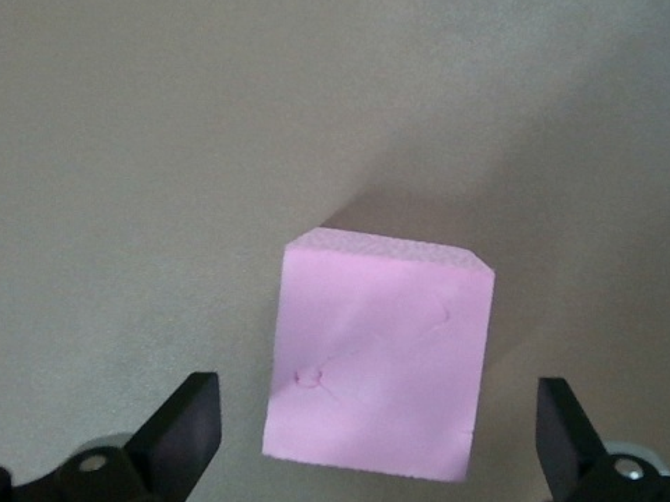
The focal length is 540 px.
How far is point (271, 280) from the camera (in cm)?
21.1
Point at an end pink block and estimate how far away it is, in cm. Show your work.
Pixel: (383, 314)
Endpoints: (276, 340), (480, 367)
Size in the image = √((480 - 276)² + (367 - 340)²) = 206 px
True size ≈ 5.8 cm
Depth = focal length × true size / size in the image = 540 × 5.8 / 206 = 15.2 cm
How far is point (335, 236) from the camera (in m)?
0.189
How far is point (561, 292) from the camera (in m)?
0.213
